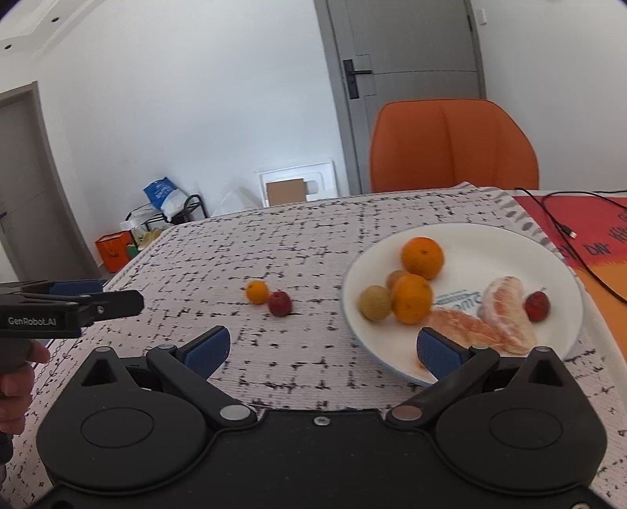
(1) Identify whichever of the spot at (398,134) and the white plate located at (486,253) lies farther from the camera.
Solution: The spot at (398,134)
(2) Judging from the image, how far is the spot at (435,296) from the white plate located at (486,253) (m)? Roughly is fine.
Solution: 0.08 metres
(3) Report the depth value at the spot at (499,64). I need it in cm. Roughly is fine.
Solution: 102 centimetres
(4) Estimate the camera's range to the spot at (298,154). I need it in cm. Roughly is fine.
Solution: 168 centimetres
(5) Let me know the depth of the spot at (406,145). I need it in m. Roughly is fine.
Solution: 0.67 metres
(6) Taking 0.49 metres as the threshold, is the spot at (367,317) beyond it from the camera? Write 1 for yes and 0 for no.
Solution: 0
